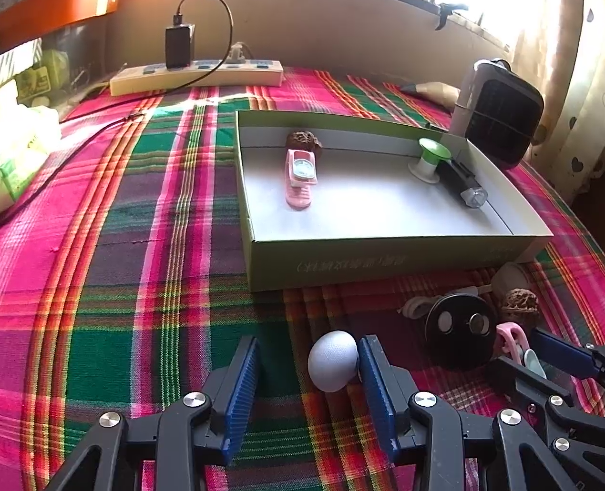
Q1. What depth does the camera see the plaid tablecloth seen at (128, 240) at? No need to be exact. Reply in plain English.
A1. The plaid tablecloth seen at (128, 240) is at a depth of 6 inches.

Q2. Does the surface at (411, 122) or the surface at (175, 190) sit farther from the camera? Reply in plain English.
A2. Of the two, the surface at (411, 122) and the surface at (175, 190), the farther is the surface at (411, 122).

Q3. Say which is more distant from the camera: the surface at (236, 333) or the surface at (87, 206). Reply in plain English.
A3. Given the surface at (236, 333) and the surface at (87, 206), the farther one from the lens is the surface at (87, 206).

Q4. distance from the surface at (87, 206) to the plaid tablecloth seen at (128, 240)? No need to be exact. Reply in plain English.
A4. The plaid tablecloth seen at (128, 240) lies at a distance from the surface at (87, 206) of about 2 inches.

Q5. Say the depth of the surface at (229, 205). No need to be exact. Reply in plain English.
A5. The distance from the camera to the surface at (229, 205) is 7 inches.

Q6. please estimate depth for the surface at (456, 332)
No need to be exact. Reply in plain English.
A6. The distance from the camera to the surface at (456, 332) comes out to 5 inches.

